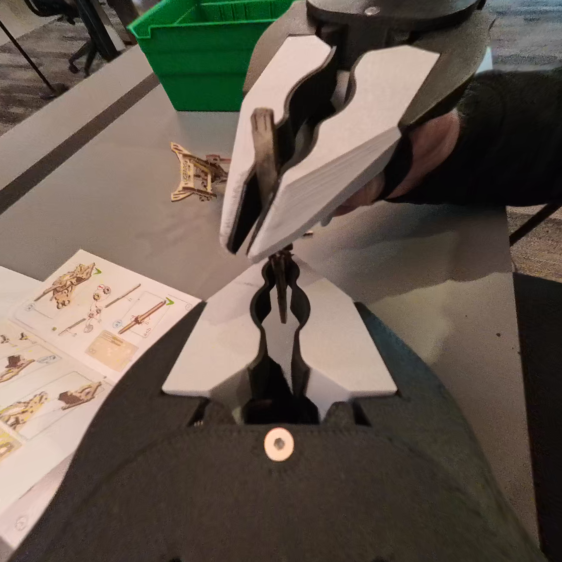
Question: Need depth of the surface at (7, 20) from the camera.
[A] 4381 mm
[B] 2974 mm
Answer: B

Question: What's the camera depth reading for the surface at (430, 274)?
[A] 72 mm
[B] 123 mm
[C] 211 mm
Answer: C

Question: Need the closer of the surface at (232, 131) and the surface at (423, 180) to the camera.
[A] the surface at (232, 131)
[B] the surface at (423, 180)
Answer: B

